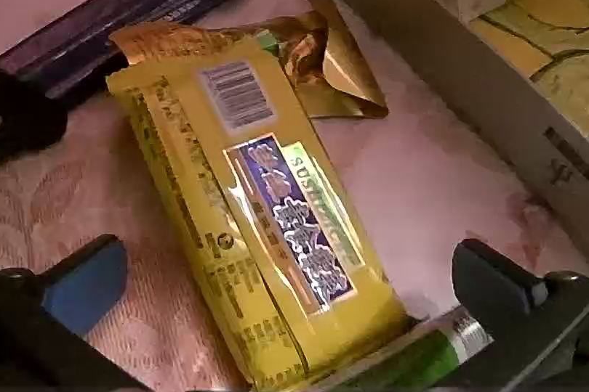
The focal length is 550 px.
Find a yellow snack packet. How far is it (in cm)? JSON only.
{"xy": [285, 268], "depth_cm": 14.6}
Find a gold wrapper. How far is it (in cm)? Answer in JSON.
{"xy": [318, 51], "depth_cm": 20.5}
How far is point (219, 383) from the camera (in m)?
0.14
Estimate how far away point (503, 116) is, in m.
0.19
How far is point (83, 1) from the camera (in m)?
0.23
